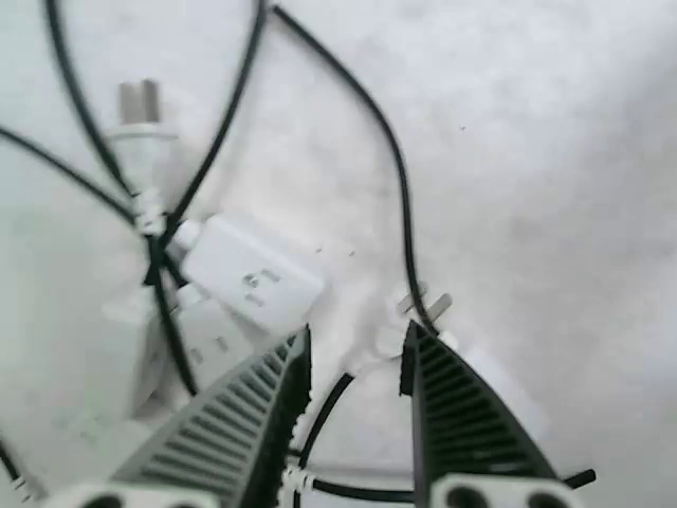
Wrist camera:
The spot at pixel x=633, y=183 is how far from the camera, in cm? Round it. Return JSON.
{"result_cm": 16}
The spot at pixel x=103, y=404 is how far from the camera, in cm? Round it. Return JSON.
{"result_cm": 20}
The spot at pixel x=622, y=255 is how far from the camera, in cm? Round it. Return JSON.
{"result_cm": 17}
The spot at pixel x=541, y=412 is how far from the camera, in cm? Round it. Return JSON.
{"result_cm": 20}
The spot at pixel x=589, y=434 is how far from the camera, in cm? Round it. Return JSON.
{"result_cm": 20}
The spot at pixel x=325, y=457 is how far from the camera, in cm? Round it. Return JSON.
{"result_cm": 21}
